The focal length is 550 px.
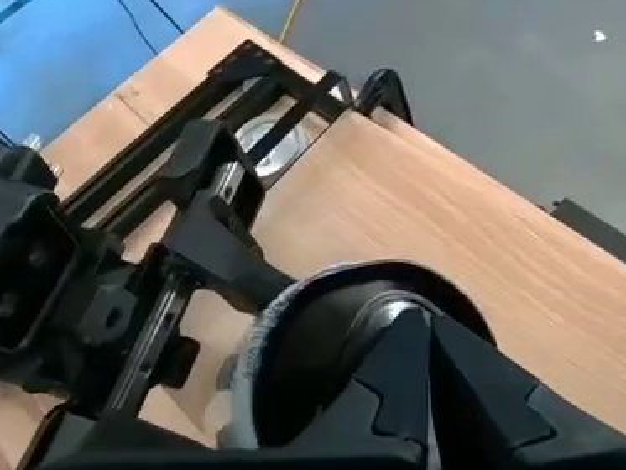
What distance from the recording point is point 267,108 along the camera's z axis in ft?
1.873

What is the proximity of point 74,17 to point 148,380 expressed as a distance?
244.3 centimetres

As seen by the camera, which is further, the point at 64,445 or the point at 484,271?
the point at 484,271

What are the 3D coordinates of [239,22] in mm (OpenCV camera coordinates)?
(-83, -246, 649)

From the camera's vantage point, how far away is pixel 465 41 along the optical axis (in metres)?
1.670

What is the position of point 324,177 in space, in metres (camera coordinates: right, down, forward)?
(0.008, -0.035, 0.329)

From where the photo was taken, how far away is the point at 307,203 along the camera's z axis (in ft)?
1.064

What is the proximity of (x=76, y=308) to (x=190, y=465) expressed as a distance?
0.606ft

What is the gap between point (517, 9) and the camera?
1.661 m

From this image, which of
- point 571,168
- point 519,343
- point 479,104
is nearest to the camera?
point 519,343

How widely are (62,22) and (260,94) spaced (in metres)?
2.105

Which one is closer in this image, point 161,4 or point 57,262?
point 57,262

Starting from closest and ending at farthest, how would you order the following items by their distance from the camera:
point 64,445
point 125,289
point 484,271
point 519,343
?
1. point 64,445
2. point 125,289
3. point 519,343
4. point 484,271

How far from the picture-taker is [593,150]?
1353 mm

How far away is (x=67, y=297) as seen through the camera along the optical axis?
0.206m

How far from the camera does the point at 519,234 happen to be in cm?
27.2

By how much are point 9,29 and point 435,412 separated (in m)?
2.774

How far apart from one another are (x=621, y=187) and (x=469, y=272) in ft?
4.049

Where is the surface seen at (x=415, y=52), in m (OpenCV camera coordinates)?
(0.330, -0.582, 1.715)

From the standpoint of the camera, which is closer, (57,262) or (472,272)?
(57,262)

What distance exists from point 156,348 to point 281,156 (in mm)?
182

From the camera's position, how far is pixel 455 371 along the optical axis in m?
0.077

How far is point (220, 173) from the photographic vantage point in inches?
9.02
